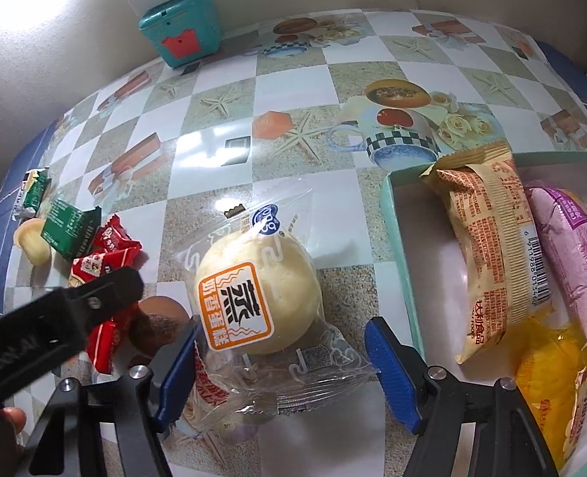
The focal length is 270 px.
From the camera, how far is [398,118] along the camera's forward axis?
0.553ft

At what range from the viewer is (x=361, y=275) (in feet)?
0.445

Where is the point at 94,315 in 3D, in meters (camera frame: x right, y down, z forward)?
(-0.077, 0.029, 0.079)

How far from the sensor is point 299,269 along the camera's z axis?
0.100 meters

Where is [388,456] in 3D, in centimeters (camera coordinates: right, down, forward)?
(5.1, 11.1, 9.7)

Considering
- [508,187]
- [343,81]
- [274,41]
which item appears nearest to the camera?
[508,187]

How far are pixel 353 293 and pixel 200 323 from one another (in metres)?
0.077

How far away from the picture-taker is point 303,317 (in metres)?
0.095

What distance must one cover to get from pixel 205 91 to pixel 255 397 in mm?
254

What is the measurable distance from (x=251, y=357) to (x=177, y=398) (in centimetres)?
3.2

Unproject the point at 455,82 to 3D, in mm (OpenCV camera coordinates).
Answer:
(146, -141, 176)

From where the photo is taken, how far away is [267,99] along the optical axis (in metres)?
0.197

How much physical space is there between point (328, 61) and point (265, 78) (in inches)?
2.39

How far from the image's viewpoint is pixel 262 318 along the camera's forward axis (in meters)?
0.091

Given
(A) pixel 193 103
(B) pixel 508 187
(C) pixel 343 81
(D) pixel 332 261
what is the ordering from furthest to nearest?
(A) pixel 193 103, (C) pixel 343 81, (D) pixel 332 261, (B) pixel 508 187

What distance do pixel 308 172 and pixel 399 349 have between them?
4.61 inches

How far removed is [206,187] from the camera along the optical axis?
0.174 meters

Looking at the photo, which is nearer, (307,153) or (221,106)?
(307,153)

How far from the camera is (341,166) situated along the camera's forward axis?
16.1 centimetres

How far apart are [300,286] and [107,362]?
0.112 m

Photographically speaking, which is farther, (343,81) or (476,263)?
(343,81)

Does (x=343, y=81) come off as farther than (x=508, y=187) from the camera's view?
Yes

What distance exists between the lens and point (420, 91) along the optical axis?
0.177 meters
